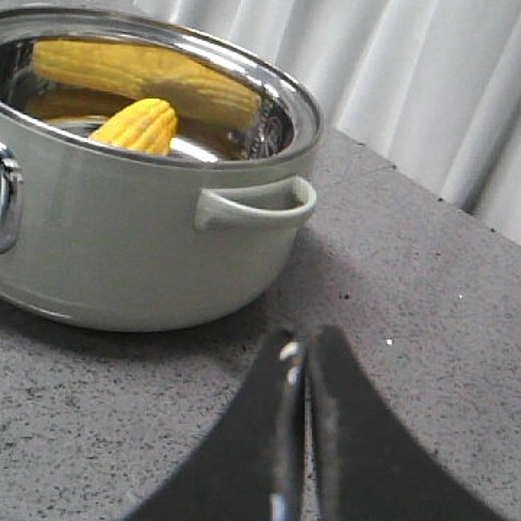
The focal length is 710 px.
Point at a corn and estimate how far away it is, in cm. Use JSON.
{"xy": [135, 71], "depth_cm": 54.4}
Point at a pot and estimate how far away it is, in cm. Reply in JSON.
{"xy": [96, 235], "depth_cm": 37.7}
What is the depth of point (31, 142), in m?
0.362
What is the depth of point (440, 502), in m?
0.066
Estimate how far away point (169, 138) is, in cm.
52.5
